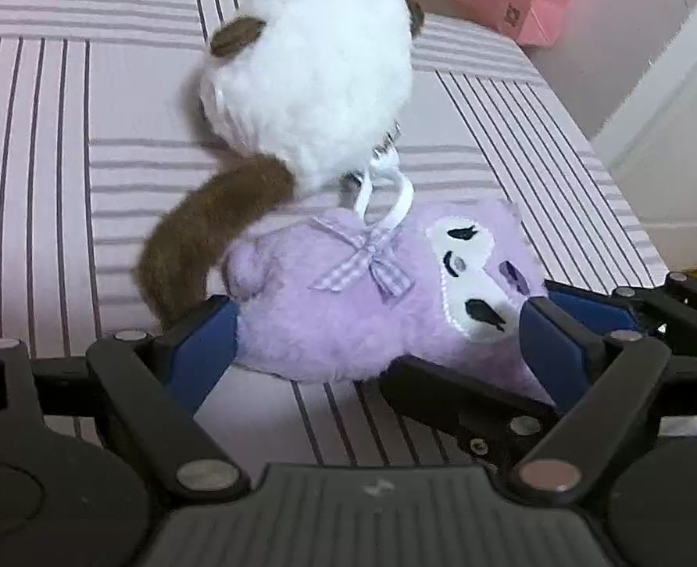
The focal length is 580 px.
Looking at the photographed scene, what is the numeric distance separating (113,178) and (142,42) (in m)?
0.079

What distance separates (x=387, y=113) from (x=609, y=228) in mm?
154

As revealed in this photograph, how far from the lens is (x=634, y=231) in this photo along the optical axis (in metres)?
0.290

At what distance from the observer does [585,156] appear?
31.3 cm

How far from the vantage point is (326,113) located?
0.575 ft

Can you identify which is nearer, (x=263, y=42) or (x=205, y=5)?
(x=263, y=42)

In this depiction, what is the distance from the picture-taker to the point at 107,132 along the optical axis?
196 millimetres

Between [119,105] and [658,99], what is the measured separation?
73.7 centimetres

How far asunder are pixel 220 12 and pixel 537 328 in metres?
0.218

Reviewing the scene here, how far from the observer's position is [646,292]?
0.594ft

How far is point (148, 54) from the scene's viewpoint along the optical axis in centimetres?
22.4

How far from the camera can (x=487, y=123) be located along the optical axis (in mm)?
290

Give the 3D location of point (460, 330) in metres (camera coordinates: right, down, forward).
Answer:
(0.031, 0.013, 0.160)

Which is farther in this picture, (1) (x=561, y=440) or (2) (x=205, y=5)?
(2) (x=205, y=5)

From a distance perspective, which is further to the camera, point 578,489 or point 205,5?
point 205,5

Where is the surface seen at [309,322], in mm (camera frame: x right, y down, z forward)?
(-10, 10, 150)

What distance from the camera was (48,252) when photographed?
165 mm
